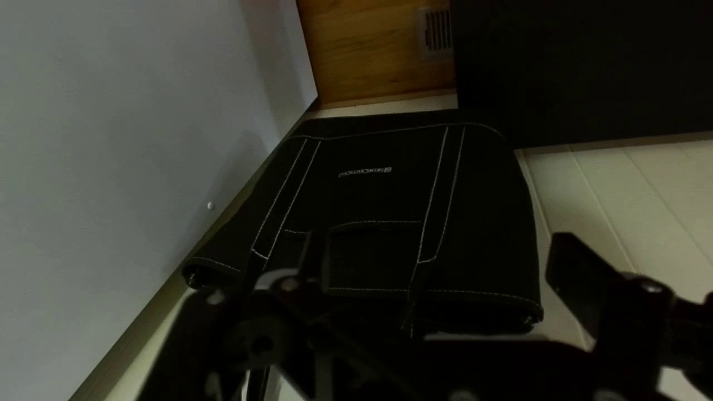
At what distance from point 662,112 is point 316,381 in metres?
0.791

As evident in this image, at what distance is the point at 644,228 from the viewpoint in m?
0.568

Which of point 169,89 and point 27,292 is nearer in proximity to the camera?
point 27,292

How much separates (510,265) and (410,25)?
0.876 m

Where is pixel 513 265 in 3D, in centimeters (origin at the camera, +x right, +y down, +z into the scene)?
(16.0, 6.6, 42.5)

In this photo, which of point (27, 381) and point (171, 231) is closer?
point (27, 381)

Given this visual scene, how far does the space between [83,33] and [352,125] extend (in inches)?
15.32

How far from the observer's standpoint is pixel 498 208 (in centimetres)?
48.3

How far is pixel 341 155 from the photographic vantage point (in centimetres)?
63.8

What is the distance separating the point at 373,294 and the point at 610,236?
0.354 m

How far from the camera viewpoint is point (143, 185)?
0.538m

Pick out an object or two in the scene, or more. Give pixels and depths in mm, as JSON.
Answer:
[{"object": "soft black fabric tote bag", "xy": [379, 191], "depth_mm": 553}]

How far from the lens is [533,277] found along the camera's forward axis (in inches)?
16.65

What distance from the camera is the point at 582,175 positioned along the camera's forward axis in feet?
2.266

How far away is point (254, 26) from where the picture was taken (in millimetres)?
856

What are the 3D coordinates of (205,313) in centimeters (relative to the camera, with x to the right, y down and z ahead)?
(-3.8, 2.7, 10.1)

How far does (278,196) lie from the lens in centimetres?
59.1
